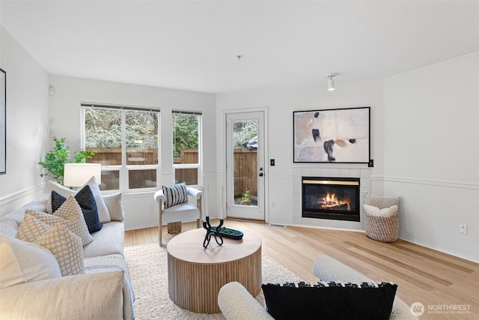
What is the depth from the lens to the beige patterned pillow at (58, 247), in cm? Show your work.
Edge pixels: (47, 229), (84, 273)
Real size parallel to the image plane ≈ 28.5 cm
Apparent size = sqrt((84 - 47)^2 + (273 - 229)^2) = 57 px
Focal length ≈ 260 px
Distance from the camera = focal length * real size / apparent size = 260 * 28.5 / 57 = 130.0 cm
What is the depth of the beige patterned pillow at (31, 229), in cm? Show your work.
Edge pixels: (25, 215), (49, 229)
Real size parallel to the image plane ≈ 15.6 cm
Apparent size = sqrt((49 - 25)^2 + (229 - 215)^2) = 28 px
Distance from the camera = focal length * real size / apparent size = 260 * 15.6 / 28 = 144.9 cm
